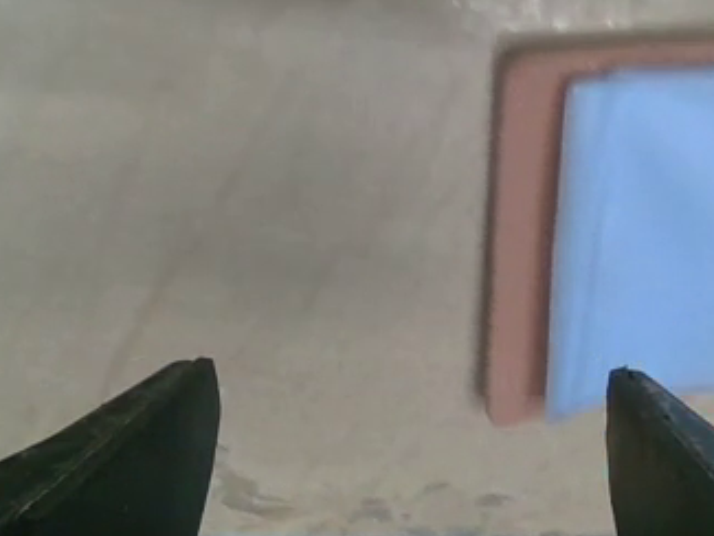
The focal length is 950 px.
Is the spot at (255, 313) less than 50 cm away from where the picture was taken?
(a) No (b) Yes
Answer: (b) Yes
How much is the distance from the spot at (255, 313) to the spot at (84, 77)?
(a) 6.8 cm (b) 10.1 cm
Answer: (a) 6.8 cm
Estimate the camera's range to the spot at (455, 528).
(a) 28.5 cm (b) 3.0 cm (c) 13.5 cm (d) 6.4 cm
Answer: (a) 28.5 cm
Less than 9.2 cm between the lens and the spot at (130, 172)?
(a) No (b) Yes
Answer: (a) No
which one closer to camera, the spot at (258, 447) or the spot at (84, 77)?
(a) the spot at (84, 77) (b) the spot at (258, 447)
Answer: (a) the spot at (84, 77)
Checking: how far is the spot at (539, 249) from my camera right now?
(a) 22.1 cm (b) 31.9 cm
Answer: (a) 22.1 cm
Estimate the distance between the camera and the spot at (409, 510).
(a) 13.5 cm (b) 56.6 cm (c) 6.6 cm (d) 27.7 cm
Answer: (d) 27.7 cm
